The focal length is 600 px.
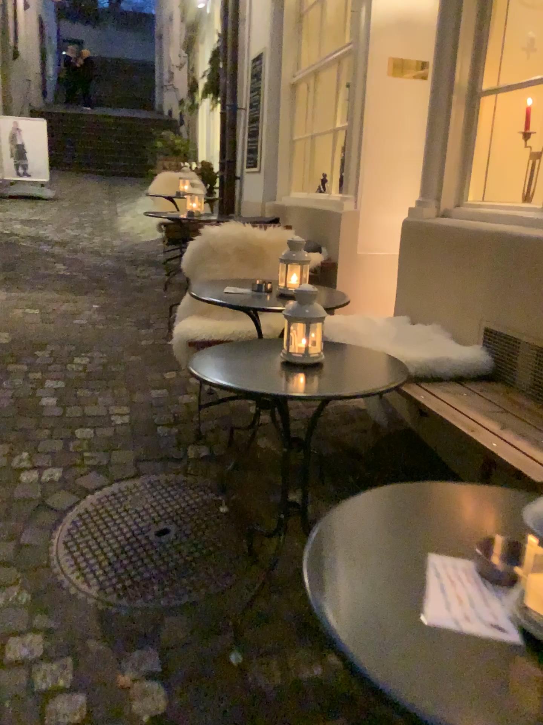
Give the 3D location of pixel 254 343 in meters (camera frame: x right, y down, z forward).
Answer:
(-0.05, -0.04, 1.92)

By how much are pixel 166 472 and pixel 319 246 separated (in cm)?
203

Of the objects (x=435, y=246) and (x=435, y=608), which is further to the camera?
(x=435, y=246)

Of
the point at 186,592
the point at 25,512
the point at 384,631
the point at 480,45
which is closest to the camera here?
the point at 384,631

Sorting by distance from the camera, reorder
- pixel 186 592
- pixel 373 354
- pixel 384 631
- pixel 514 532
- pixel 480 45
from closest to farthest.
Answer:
1. pixel 384 631
2. pixel 514 532
3. pixel 373 354
4. pixel 186 592
5. pixel 480 45

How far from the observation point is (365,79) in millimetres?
3373

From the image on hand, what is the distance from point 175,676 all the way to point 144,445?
1.19m

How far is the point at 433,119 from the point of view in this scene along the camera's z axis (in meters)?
2.59

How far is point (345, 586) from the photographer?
0.77m

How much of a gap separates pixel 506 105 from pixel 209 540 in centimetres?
223

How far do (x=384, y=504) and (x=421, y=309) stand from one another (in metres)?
1.81

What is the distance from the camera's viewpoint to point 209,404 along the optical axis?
2836mm

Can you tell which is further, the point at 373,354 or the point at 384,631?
the point at 373,354

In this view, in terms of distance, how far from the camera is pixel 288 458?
2.22m

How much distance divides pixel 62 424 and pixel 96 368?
65 cm

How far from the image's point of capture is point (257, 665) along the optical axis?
157 centimetres

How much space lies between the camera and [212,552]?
1.99 m

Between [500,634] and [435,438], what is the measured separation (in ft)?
5.94

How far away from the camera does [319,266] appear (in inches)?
147

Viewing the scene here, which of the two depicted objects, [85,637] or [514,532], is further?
[85,637]

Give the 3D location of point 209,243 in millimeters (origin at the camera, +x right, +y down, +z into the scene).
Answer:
(-282, -512, 2783)

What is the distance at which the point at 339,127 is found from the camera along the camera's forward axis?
4.30m

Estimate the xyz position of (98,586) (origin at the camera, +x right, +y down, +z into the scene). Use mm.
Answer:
(-516, 697, 1814)
